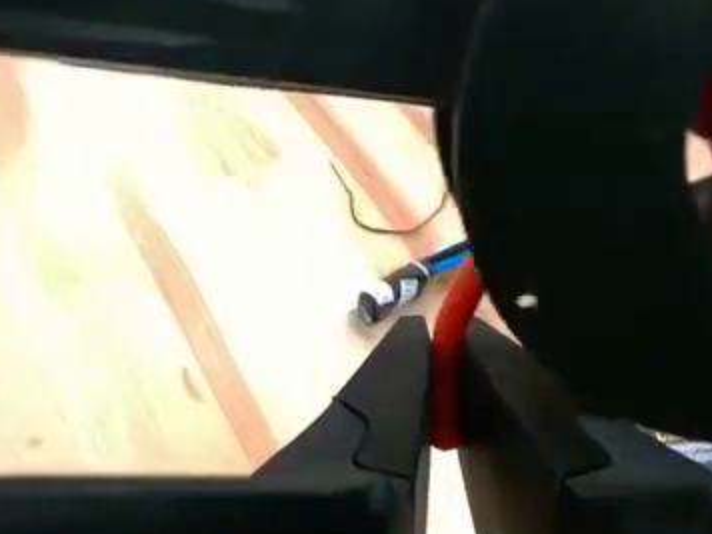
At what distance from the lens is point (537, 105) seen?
0.060 metres

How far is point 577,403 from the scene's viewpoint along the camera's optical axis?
7.3 cm

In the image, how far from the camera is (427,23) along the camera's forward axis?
0.249 feet

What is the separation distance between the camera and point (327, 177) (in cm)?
33.3

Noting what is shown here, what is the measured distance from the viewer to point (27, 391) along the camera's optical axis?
0.258 meters

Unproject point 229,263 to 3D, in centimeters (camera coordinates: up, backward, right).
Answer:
(0.2, -29.9, -5.8)

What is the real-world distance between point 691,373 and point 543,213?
24 mm

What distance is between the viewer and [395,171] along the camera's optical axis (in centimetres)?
33.9

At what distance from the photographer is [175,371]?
26.8 centimetres

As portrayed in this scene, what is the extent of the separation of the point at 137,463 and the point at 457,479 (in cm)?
12.2

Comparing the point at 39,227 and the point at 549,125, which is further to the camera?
the point at 39,227

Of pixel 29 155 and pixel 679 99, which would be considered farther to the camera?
pixel 29 155

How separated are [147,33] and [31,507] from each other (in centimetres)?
5.2

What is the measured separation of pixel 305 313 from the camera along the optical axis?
0.945 feet

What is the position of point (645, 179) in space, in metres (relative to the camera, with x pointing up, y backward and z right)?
(0.008, -0.060, 0.027)

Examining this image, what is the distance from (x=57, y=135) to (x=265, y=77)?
0.298 meters

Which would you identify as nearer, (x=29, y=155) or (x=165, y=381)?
(x=165, y=381)
